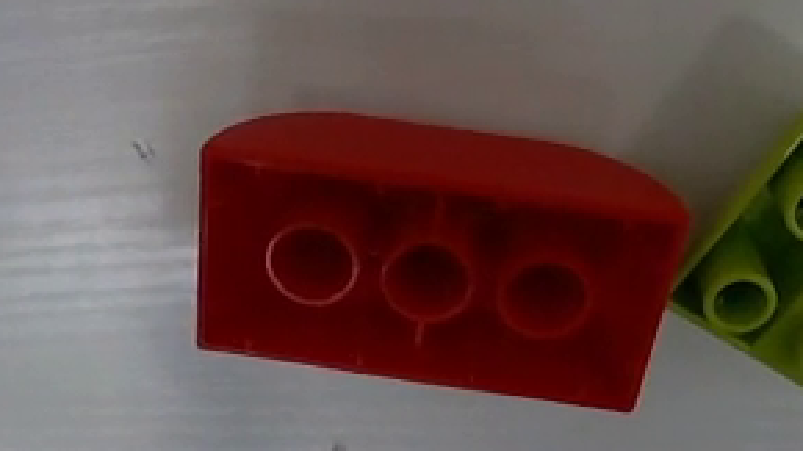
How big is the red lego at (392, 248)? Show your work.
Physical size: about 6.2 cm
Edge pixels: (204, 222), (667, 288)
Size in pixels = sqrt((667 - 204)^2 + (288 - 222)^2) = 468 px
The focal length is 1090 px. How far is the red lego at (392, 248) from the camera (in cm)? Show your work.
Distance from the camera = focal length * physical size / size in pixels = 1090 * 6.2 / 468 = 14.4 cm
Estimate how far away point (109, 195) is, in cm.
17.0
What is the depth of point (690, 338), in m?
0.17
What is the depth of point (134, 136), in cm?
16.4
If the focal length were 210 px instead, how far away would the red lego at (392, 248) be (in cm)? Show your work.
Distance from the camera = focal length * physical size / size in pixels = 210 * 6.2 / 468 = 2.8 cm
